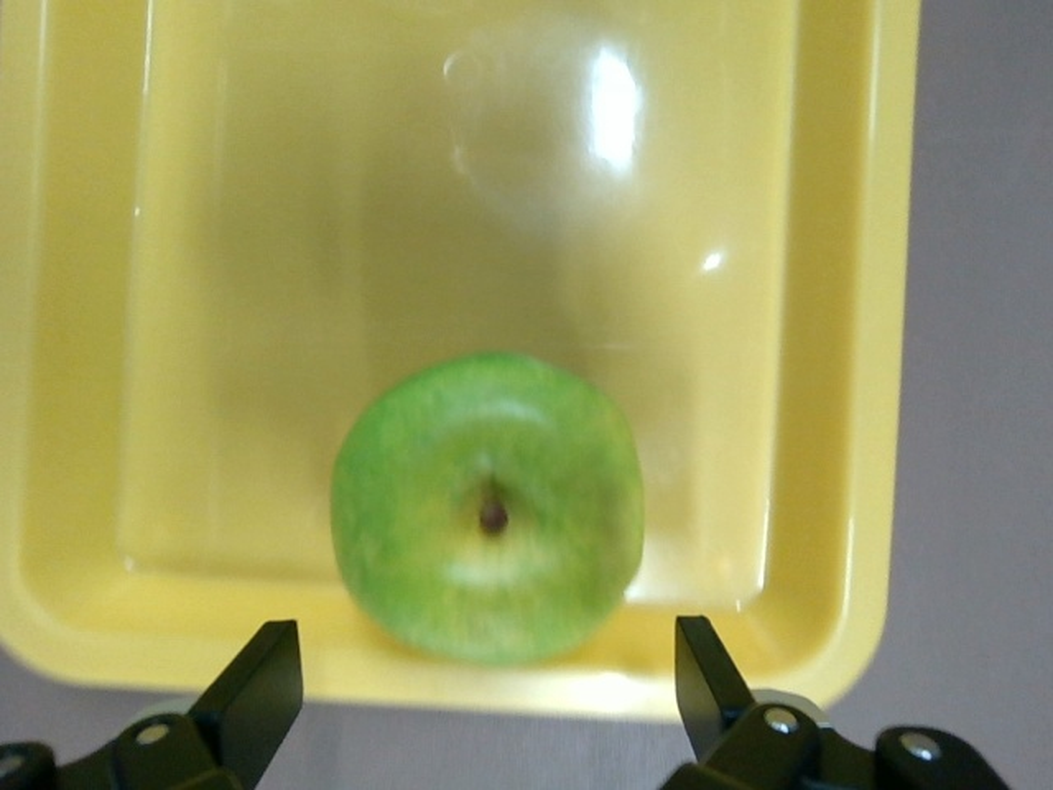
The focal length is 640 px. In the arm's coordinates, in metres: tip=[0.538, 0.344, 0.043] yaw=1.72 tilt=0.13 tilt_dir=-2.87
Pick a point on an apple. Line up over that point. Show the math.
Apple: at (487, 486)
Where the gripper would land: (488, 629)
Offset right in the image ≈ 0.003 m
Offset up in the image ≈ 0.040 m
Image right, in the arm's axes = (cos(yaw), sin(yaw)) = (cos(1.72), sin(1.72)) = (-0.149, 0.989)
Image up, in the arm's axes = (-sin(yaw), cos(yaw)) = (-0.989, -0.149)
Move = offset right × image right + offset up × image up = 0.003 × (-0.149, 0.989) + 0.040 × (-0.989, -0.149) = (-0.040, -0.003) m
Goal = tip + move = (0.538, 0.344) + (-0.040, -0.003) = (0.498, 0.341) m
Distance to move = √((-0.040)² + (-0.003)²) = 0.040 m
Lined up before the move (within 0.02 m)? 0.040 ≥ 0.02, so no
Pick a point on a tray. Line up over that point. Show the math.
Tray: at (275, 206)
Where the gripper would land: (488, 629)
Offset right in the image ≈ -0.071 m
Offset up in the image ≈ 0.124 m
Image right, in the arm's axes = (cos(yaw), sin(yaw)) = (cos(1.72), sin(1.72)) = (-0.149, 0.989)
Image up, in the arm's axes = (-sin(yaw), cos(yaw)) = (-0.989, -0.149)
Move = offset right × image right + offset up × image up = -0.071 × (-0.149, 0.989) + 0.124 × (-0.989, -0.149) = (-0.112, -0.089) m
Goal = tip + move = (0.538, 0.344) + (-0.112, -0.089) = (0.426, 0.255) m
Distance to move = √((-0.112)² + (-0.089)²) = 0.143 m
Lined up before the move (within 0.02 m)? 0.143 ≥ 0.02, so no
